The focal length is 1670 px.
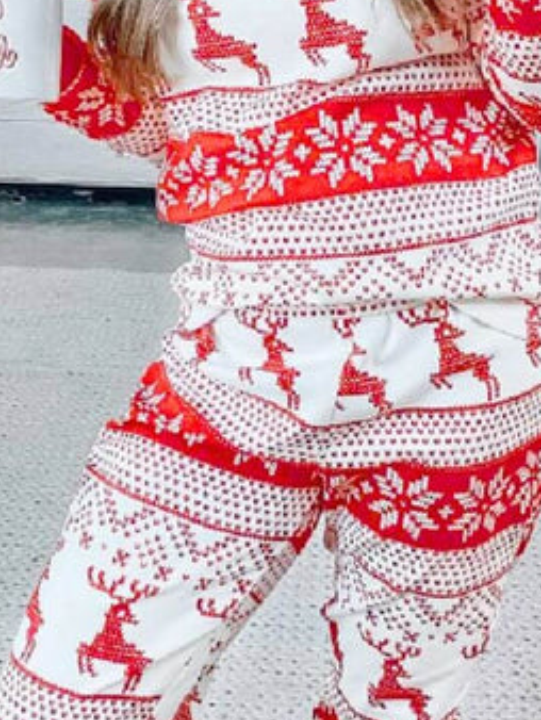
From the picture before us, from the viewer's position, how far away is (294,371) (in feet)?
3.36

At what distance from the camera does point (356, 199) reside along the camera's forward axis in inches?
39.7

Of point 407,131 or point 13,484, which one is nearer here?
point 407,131

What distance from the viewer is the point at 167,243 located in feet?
14.0

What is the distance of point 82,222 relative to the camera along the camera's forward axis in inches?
178

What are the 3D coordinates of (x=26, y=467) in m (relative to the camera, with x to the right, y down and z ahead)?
(-0.40, 0.18, 2.72)

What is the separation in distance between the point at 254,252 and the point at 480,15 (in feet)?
0.63

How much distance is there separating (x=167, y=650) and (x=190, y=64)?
371 millimetres

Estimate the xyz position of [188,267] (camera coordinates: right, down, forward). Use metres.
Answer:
(-0.05, -0.06, 1.12)

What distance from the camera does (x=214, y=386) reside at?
1.06m

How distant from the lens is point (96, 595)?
3.45ft

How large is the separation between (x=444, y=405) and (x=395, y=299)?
0.25 feet

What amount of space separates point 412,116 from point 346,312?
125 millimetres

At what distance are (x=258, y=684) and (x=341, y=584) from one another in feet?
3.08

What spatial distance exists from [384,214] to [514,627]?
50.1 inches

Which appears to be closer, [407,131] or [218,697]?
[407,131]

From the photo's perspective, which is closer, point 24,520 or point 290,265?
point 290,265

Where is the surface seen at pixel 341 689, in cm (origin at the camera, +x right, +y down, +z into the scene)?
(5, 23, 116)

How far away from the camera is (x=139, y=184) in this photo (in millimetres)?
4364

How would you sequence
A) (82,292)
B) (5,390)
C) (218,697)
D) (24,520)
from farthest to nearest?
(82,292)
(5,390)
(24,520)
(218,697)

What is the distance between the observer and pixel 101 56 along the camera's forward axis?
43.7 inches

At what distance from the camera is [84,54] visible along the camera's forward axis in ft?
3.75

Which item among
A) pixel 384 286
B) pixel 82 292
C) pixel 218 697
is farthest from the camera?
pixel 82 292
